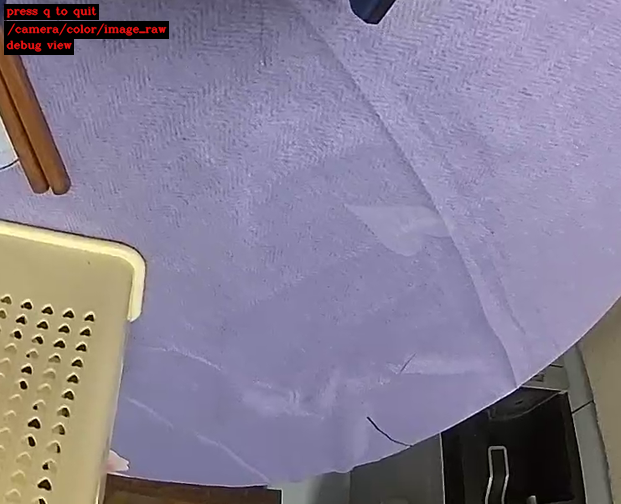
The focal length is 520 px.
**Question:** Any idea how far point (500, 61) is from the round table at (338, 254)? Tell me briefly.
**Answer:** Roughly 0.105 m.

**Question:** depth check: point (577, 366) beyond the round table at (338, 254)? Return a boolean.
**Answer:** true

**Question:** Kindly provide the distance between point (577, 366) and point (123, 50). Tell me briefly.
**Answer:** Around 0.976 m.

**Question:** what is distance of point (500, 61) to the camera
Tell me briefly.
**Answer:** About 0.155 m from the camera.

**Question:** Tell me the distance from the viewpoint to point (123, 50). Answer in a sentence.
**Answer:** That's 0.141 m.

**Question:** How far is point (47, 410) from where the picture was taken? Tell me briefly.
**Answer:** 0.157 m, roughly.

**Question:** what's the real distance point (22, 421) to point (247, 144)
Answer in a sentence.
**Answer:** The distance is about 0.125 m.

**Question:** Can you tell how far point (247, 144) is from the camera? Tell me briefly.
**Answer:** Roughly 0.172 m.

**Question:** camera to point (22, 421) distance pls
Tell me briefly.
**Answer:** Around 0.150 m.

